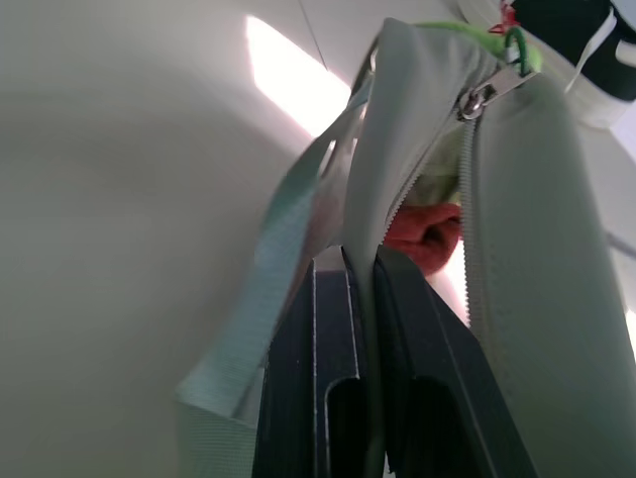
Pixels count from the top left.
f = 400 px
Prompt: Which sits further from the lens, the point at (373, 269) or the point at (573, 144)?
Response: the point at (573, 144)

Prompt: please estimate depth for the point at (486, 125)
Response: ~4.9 in

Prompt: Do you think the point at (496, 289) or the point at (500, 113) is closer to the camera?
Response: the point at (496, 289)

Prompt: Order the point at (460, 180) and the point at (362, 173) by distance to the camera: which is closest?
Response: the point at (362, 173)

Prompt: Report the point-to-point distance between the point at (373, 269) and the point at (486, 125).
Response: ~2.9 in

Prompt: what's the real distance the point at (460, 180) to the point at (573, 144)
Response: ~1.6 in

